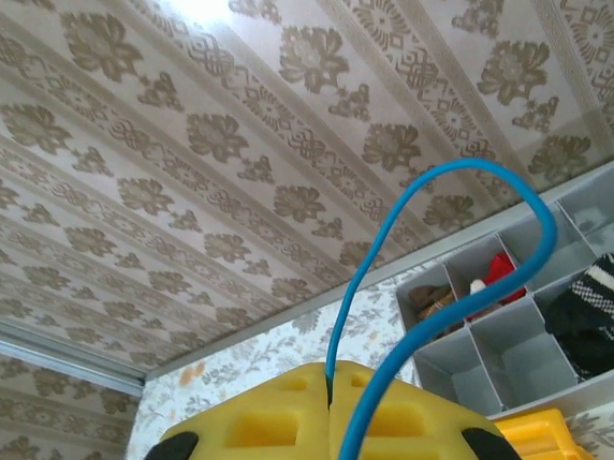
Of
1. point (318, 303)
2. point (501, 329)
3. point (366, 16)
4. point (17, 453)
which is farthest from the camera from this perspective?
point (17, 453)

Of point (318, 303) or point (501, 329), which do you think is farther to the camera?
point (318, 303)

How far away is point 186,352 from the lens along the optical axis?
2.869ft

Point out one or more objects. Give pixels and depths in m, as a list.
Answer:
- divided tray (513,364): 0.406 m

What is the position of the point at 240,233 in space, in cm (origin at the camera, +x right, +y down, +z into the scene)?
(-9.1, 0.4, 58.5)

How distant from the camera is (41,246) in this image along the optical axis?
0.620 meters

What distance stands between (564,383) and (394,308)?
0.216 metres

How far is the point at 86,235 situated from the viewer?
60.0 centimetres

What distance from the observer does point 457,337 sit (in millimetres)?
389

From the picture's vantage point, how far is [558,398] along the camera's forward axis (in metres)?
0.304

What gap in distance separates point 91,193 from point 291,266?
28.7cm

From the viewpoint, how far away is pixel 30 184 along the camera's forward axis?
528 millimetres

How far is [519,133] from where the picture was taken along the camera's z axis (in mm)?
444

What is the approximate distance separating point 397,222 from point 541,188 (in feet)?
0.594

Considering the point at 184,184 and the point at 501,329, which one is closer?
the point at 501,329

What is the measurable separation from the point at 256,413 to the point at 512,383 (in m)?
0.403

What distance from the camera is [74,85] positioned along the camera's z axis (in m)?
0.420

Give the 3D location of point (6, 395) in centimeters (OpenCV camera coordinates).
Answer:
(-54.1, 29.8, 77.6)
